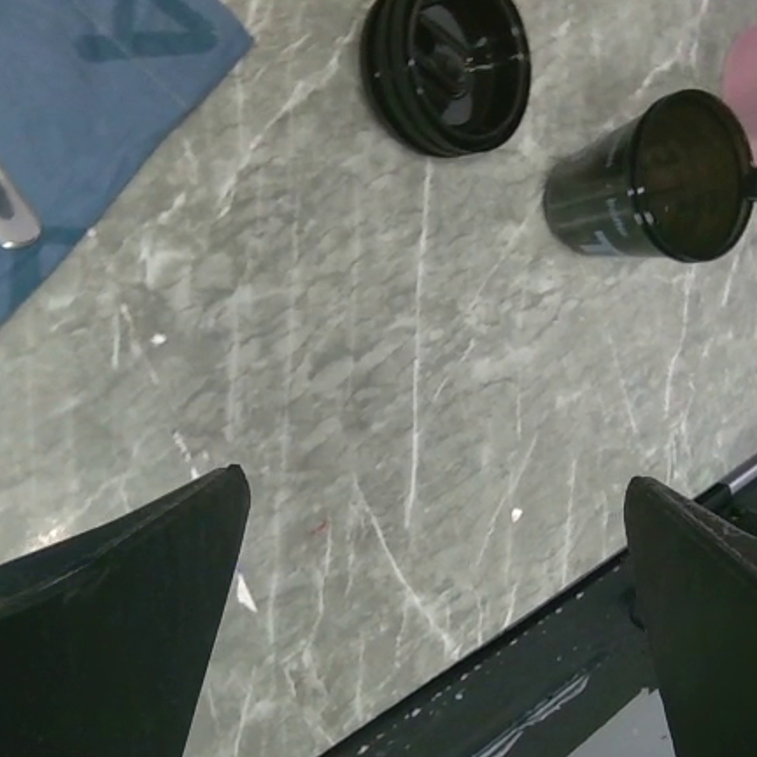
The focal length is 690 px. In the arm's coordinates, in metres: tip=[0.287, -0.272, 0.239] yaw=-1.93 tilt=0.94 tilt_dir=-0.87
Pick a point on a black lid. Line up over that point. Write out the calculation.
Black lid: at (445, 49)
Where the gripper would land: (194, 402)
Error right in the picture ≈ 0.118 m
Error up in the picture ≈ 0.180 m
Picture right, in the arm's axes = (cos(yaw), sin(yaw)) = (cos(-1.93), sin(-1.93)) = (-0.352, -0.936)
Picture up, in the arm's axes = (-sin(yaw), cos(yaw)) = (0.936, -0.352)
Move = error right · picture right + error up · picture up = 0.118 · (-0.352, -0.936) + 0.180 · (0.936, -0.352) = (0.127, -0.174) m
New position = tip + move = (0.287, -0.272) + (0.127, -0.174) = (0.414, -0.446) m
Distance to move = √(0.127² + (-0.174)²) = 0.215 m
Lined up before moving (within 0.02 m)? 0.215 ≥ 0.02, so no
